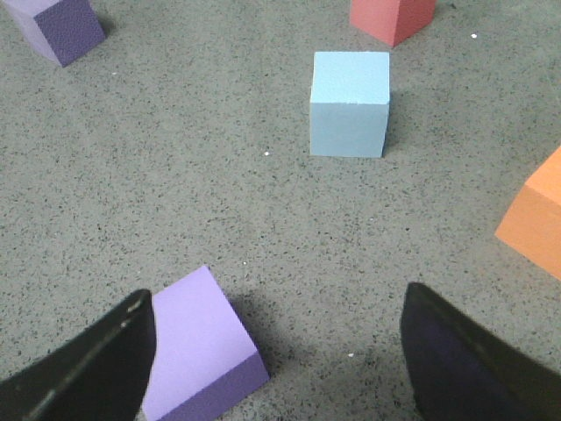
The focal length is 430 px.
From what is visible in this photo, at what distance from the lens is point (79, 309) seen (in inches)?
12.17

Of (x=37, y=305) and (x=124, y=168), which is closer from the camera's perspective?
(x=37, y=305)

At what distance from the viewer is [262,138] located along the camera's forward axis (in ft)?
1.271

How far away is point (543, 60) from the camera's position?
0.413 meters

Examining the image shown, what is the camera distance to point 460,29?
1.477ft

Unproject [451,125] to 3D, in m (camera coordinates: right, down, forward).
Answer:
(0.151, -0.065, 0.376)

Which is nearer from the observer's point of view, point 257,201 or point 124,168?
point 257,201

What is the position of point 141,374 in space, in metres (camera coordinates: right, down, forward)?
(-0.030, 0.039, 0.097)

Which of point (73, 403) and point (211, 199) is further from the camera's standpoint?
point (211, 199)

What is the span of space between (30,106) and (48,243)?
6.77 inches

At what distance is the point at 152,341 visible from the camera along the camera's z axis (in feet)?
0.339

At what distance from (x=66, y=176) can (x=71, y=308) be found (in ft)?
0.412

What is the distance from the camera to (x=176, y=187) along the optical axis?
0.364m

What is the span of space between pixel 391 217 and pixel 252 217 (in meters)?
0.108

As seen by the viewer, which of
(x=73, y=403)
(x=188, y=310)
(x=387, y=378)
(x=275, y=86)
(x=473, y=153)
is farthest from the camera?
(x=275, y=86)

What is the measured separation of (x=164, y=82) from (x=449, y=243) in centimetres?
30.9

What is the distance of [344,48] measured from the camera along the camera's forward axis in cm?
44.8

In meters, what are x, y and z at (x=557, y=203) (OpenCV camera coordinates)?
(0.164, 0.002, 0.255)

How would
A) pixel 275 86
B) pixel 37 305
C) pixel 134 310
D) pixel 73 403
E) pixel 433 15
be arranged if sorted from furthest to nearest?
pixel 433 15, pixel 275 86, pixel 37 305, pixel 134 310, pixel 73 403

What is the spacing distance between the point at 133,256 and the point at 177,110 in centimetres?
15.5

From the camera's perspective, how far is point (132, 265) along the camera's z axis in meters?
0.325

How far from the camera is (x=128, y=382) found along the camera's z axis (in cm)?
9.1

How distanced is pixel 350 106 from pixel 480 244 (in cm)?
13.7
